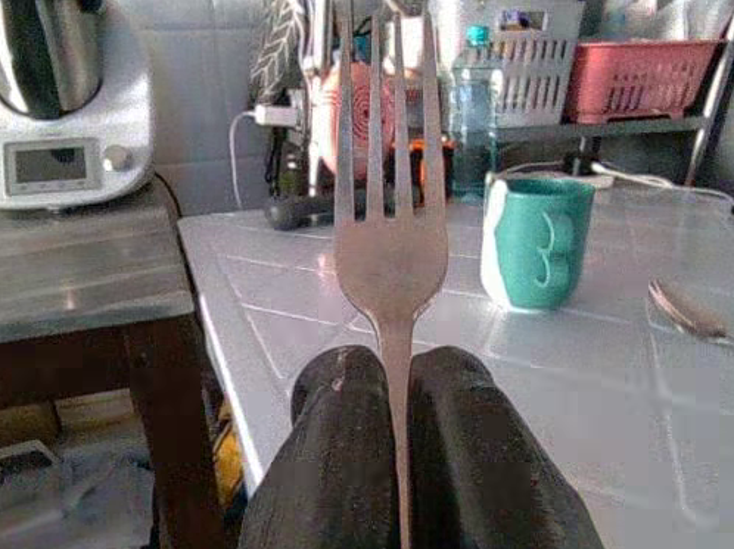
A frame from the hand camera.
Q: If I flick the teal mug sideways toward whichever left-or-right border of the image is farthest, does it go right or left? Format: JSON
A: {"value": "left"}
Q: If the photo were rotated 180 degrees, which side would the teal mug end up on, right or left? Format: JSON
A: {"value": "left"}
